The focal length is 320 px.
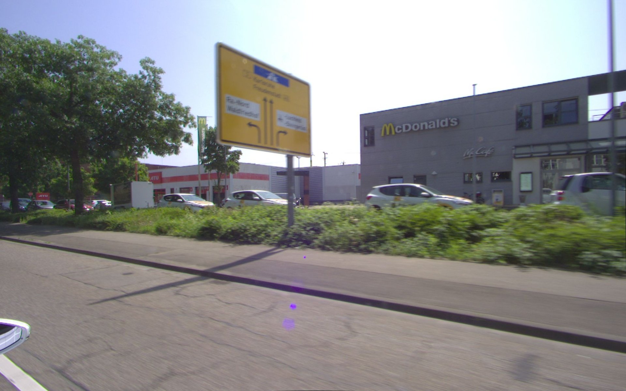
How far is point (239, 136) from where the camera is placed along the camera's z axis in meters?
7.93

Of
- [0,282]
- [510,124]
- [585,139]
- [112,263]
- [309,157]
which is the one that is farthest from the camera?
[510,124]

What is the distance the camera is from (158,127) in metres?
22.4

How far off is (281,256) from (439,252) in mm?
3879

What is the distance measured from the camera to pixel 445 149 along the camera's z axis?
2393cm

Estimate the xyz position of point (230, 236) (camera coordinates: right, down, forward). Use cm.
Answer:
(-274, 113, 1059)

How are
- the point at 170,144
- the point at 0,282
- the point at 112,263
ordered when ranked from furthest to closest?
1. the point at 170,144
2. the point at 112,263
3. the point at 0,282

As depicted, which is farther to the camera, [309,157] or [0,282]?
[309,157]

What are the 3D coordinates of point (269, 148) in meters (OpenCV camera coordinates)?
(-1.21, -1.41, 8.81)

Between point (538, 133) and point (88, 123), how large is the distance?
27818 millimetres

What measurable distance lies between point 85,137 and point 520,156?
93.2 feet

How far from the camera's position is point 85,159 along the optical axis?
2214cm

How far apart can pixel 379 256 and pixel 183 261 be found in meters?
4.78

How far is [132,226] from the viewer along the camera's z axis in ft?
47.6

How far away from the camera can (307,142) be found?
33.3 ft

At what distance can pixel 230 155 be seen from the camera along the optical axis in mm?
35332

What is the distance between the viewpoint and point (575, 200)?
29.4 feet

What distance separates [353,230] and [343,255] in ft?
4.09

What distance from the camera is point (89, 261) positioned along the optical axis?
8.47 metres

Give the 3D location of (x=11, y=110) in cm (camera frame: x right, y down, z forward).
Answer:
(-1454, -419, 1543)

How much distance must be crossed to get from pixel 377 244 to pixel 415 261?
50.0 inches

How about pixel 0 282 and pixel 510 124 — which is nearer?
pixel 0 282

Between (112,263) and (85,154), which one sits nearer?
(112,263)
